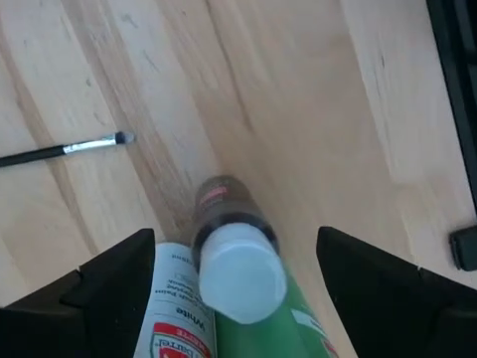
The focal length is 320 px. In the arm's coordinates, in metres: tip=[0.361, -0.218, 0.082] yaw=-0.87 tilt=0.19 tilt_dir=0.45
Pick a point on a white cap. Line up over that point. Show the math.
White cap: pixel (242, 283)
Where the gripper would land: (234, 238)
Offset right in the picture ≈ 0.001 m
Offset up in the picture ≈ -0.008 m
Picture right, in the arm's axes = (cos(yaw), sin(yaw)) = (cos(-0.87), sin(-0.87)) = (0.645, -0.764)
Picture up, in the arm's axes = (-sin(yaw), cos(yaw)) = (0.764, 0.645)
Move = offset right · picture right + offset up · picture up = 0.001 · (0.645, -0.764) + (-0.008) · (0.764, 0.645) = (-0.005, -0.006) m
New position = tip + move = (0.361, -0.218) + (-0.005, -0.006) = (0.356, -0.224) m
Distance to move = √((-0.005)² + (-0.006)²) = 0.008 m
Lined up already (within 0.02 m)? 0.008 < 0.02, so yes
